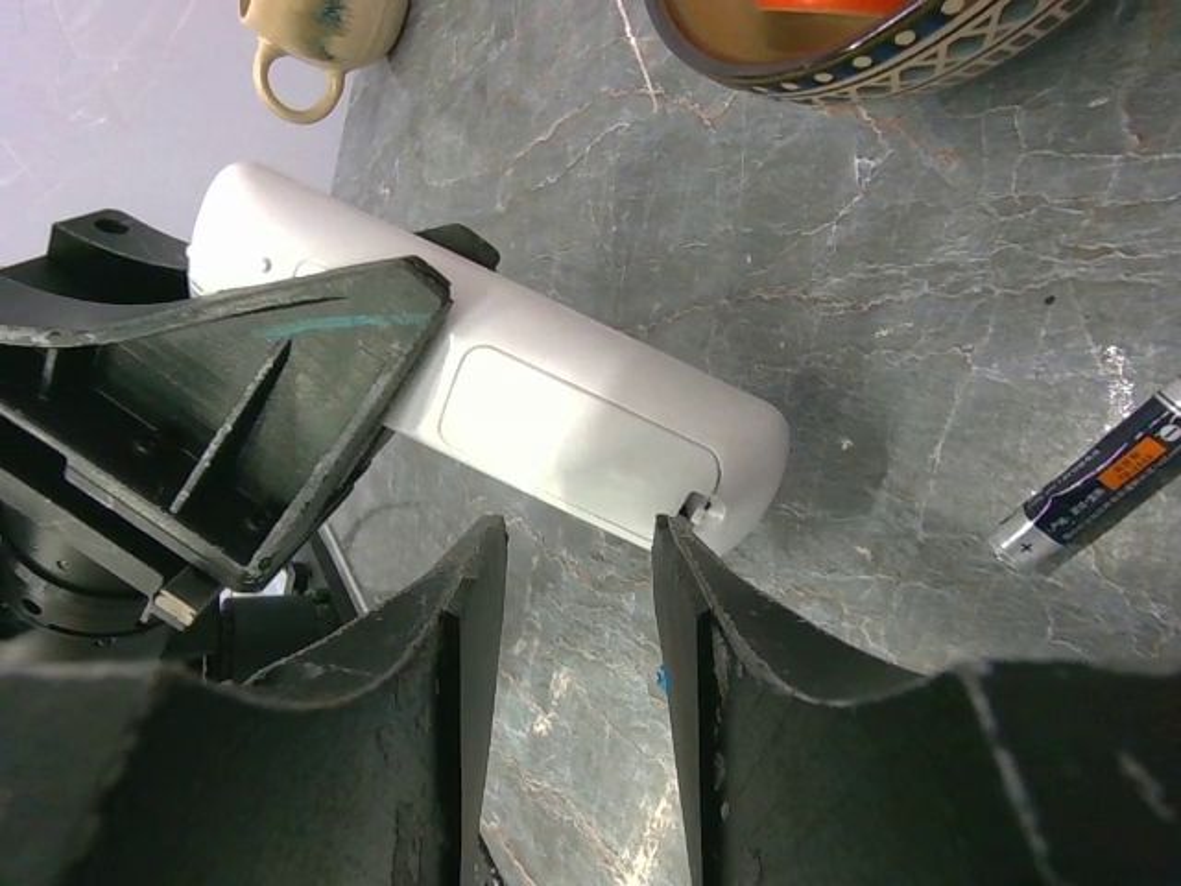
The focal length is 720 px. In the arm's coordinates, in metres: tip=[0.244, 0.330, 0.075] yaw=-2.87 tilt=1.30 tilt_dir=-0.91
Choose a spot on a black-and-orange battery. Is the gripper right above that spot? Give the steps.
Black-and-orange battery: pixel (1100, 488)
Going straight down, the gripper lands at: (780, 543)
Offset right in the image ≈ 0.077 m
Offset up in the image ≈ 0.004 m
Image right, in the arm's axes = (cos(yaw), sin(yaw)) = (cos(-2.87), sin(-2.87)) = (-0.963, -0.268)
Image up, in the arm's axes = (-sin(yaw), cos(yaw)) = (0.268, -0.963)
Move = offset right × image right + offset up × image up = 0.077 × (-0.963, -0.268) + 0.004 × (0.268, -0.963) = (-0.073, -0.024) m
Target = tip + move = (0.244, 0.330) + (-0.073, -0.024) = (0.171, 0.306) m
Distance to move = √((-0.073)² + (-0.024)²) = 0.077 m
Lined up (within 0.02 m)? 0.077 ≥ 0.02, so no
